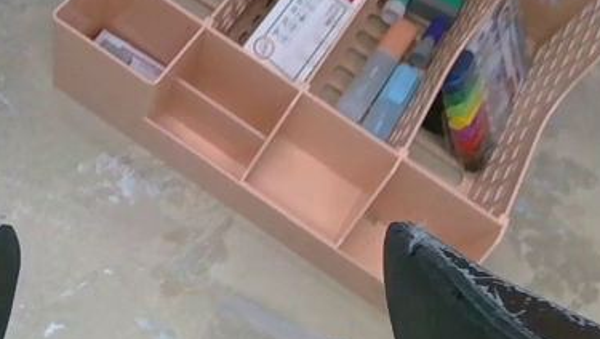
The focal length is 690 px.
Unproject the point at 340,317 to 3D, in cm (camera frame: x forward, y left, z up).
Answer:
(50.5, -2.7, -10.5)

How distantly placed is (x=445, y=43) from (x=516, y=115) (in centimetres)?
8.4

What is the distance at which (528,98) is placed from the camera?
58.2cm

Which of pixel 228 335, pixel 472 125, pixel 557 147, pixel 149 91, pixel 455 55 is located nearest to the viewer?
pixel 149 91

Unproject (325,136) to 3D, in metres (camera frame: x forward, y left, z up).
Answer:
(0.491, -0.017, 0.024)

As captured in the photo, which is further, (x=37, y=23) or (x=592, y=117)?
(x=592, y=117)

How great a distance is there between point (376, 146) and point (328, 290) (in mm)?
115

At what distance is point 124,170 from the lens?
496 millimetres

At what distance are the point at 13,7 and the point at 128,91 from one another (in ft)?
0.490

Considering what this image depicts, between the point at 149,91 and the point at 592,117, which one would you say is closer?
the point at 149,91

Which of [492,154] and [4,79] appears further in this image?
[492,154]

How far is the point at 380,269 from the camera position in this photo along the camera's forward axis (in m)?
0.523

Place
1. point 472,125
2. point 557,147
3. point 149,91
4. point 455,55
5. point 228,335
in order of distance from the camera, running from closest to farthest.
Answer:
point 149,91 → point 228,335 → point 455,55 → point 472,125 → point 557,147

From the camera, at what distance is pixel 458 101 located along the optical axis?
530 mm

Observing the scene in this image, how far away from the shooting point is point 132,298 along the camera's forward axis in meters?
0.462

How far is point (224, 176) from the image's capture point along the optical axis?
478mm

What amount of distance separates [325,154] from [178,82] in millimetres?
120

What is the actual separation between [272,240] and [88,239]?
133 millimetres

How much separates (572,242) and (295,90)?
11.26 inches

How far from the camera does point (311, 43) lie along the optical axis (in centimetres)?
53.6

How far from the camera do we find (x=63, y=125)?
1.622 feet

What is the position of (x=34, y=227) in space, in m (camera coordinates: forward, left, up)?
(0.459, 0.182, -0.040)

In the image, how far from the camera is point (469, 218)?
48.1 centimetres
